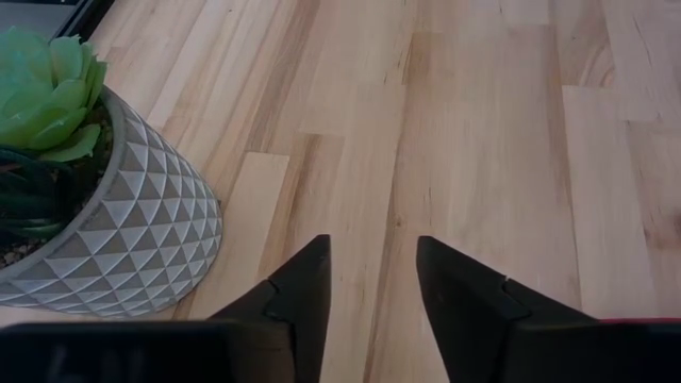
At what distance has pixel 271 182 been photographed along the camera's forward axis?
0.986 ft

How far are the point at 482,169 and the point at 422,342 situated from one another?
0.145m

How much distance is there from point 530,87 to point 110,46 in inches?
18.35

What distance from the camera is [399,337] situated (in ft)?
0.773

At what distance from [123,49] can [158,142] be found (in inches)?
10.77

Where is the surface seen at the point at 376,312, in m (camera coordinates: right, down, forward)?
(0.024, 0.083, 0.245)

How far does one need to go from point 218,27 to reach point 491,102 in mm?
314

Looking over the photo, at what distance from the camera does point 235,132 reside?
0.329 meters

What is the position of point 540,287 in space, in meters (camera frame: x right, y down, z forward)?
(0.138, 0.065, 0.240)

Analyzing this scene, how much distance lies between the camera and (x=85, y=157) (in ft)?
0.535

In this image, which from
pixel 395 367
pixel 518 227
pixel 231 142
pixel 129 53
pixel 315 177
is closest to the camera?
pixel 395 367

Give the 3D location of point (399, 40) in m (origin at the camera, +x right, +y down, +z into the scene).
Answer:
(0.059, -0.161, 0.358)

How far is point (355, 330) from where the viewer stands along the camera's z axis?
9.49 inches

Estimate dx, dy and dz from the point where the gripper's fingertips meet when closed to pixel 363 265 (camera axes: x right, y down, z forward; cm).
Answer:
(0.5, 3.4, 15.1)

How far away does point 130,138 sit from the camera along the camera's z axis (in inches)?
7.18

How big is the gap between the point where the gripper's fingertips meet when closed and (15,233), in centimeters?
14.5

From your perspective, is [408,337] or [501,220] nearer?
[408,337]

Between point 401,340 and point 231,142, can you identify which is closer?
point 401,340

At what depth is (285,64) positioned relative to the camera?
36.0 cm

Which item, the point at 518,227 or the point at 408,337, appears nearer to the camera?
the point at 408,337

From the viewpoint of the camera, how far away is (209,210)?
26.2 centimetres

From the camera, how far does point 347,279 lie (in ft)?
0.843

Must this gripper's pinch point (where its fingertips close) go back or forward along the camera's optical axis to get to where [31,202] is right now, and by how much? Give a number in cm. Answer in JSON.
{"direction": "forward", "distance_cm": 3.3}

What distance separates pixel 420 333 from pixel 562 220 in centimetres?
13.7

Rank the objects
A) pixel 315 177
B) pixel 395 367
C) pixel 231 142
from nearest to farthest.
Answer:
pixel 395 367 < pixel 315 177 < pixel 231 142

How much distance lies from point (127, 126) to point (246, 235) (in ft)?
0.413

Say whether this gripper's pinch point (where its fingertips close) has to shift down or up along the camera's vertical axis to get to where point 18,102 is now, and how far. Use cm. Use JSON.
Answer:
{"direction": "up", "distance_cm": 6.0}
